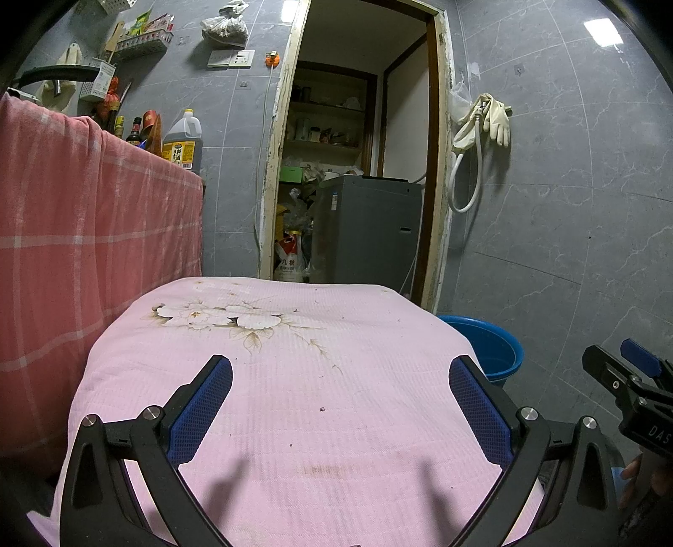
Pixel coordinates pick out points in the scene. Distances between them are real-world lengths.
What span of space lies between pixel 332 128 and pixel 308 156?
354mm

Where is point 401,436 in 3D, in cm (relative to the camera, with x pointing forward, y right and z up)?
(14.5, 4.2, -10.1)

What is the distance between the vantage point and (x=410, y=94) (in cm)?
143.1

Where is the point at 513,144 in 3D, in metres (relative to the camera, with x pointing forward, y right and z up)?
(0.714, 0.676, 0.533)

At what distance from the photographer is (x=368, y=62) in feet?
5.45

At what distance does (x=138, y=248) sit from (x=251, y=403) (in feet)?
1.17

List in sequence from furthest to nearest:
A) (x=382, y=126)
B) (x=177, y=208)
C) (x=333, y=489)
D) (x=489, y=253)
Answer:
(x=382, y=126)
(x=489, y=253)
(x=177, y=208)
(x=333, y=489)

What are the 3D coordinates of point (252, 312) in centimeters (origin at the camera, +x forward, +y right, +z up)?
(33.2, -11.5, -3.8)

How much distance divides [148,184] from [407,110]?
1800 mm

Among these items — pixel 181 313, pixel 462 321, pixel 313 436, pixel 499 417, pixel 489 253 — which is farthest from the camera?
pixel 489 253

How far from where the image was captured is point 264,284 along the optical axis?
474 mm

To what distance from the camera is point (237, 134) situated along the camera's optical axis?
28.75 inches

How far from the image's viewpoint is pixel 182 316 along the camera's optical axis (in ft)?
0.89

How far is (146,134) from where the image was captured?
0.57 meters

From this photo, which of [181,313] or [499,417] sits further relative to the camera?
[181,313]

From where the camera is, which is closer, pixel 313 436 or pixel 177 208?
pixel 313 436

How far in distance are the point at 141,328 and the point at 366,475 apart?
26.9cm

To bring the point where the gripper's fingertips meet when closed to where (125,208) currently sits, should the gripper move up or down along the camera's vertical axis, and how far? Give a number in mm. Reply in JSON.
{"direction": "up", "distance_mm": 146}

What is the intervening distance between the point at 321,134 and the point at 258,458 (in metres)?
2.33

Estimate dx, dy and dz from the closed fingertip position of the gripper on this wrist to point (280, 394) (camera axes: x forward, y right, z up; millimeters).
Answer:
(44, -42, -47)

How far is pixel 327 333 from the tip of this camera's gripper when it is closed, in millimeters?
143

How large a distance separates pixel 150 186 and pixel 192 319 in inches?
10.92

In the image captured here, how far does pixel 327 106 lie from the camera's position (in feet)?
6.17

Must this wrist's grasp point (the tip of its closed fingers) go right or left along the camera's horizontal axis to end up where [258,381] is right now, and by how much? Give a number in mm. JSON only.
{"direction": "left", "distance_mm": 62}

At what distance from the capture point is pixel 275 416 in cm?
15.3

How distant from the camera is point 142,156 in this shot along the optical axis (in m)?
0.29
